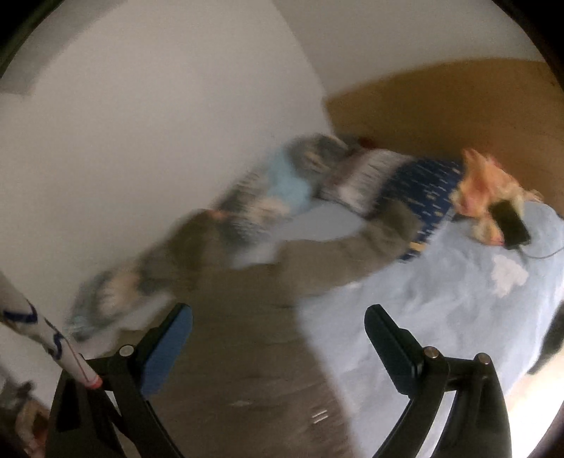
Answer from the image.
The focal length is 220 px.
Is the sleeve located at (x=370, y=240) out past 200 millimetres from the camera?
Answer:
yes
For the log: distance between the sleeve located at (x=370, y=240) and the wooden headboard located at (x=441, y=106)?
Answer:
roughly 551 millimetres
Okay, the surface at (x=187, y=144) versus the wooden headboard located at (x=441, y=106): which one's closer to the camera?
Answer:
the wooden headboard located at (x=441, y=106)
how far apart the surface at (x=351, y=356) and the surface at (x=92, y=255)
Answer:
roughly 1655 millimetres
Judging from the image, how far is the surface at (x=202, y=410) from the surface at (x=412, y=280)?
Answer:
roughly 471 millimetres
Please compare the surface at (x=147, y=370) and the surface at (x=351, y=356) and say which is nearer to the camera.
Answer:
the surface at (x=147, y=370)
